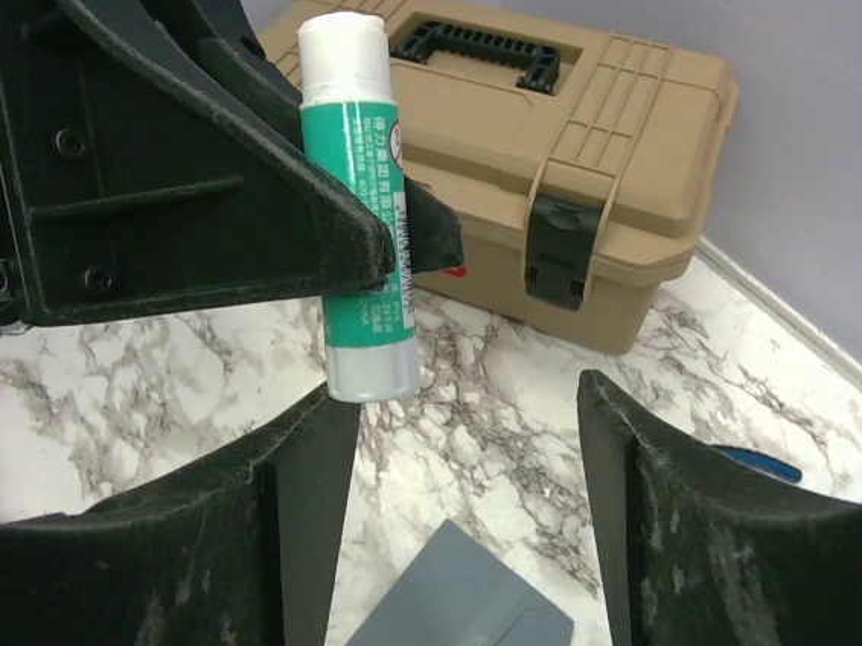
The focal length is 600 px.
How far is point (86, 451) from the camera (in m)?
0.540
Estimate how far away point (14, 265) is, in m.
0.127
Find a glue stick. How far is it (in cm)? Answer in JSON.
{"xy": [351, 111], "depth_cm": 11.3}
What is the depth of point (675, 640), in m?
0.071
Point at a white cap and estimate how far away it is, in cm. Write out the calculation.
Position in the image: (343, 46)
Opposite edges: (301, 59), (387, 54)
Span in pixels = sqrt((387 - 301)^2 + (59 - 54)^2) = 86 px
Actual span ≈ 1.7 cm
Distance = focal length * actual span / span in pixels = 600 * 1.7 / 86 = 11.9 cm
